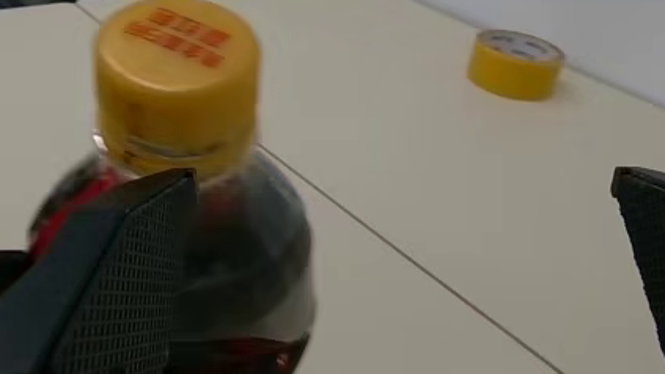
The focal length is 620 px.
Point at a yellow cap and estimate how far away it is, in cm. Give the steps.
Location: (178, 58)
Opposite edges: (96, 88), (257, 88)
Span in pixels = 257 − 96 = 161 px
Actual span ≈ 2.7 cm
Depth = focal length × actual span / span in pixels = 620 × 2.7 / 161 = 10.4 cm
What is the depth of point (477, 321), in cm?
31.7
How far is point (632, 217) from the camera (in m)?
0.099
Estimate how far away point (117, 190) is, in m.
0.086
